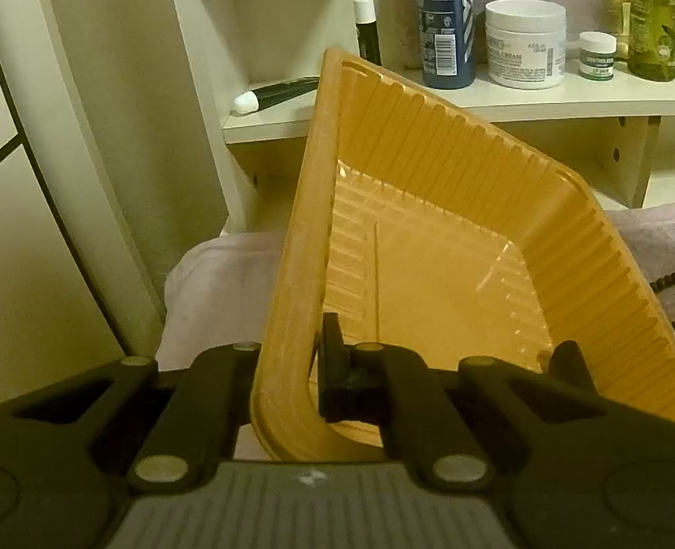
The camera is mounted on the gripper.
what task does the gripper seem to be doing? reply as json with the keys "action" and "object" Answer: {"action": "holding or moving", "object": "orange plastic tray"}
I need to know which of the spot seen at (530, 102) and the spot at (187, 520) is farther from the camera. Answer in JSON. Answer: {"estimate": "spot seen at (530, 102)"}
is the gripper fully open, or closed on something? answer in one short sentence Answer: it looks closed on the rim of the orange tray.
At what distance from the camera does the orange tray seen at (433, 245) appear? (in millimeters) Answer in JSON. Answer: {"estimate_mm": 301}
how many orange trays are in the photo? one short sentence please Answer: there's one orange tray.
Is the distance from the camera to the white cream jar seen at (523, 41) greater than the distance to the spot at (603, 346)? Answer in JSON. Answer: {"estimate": true}
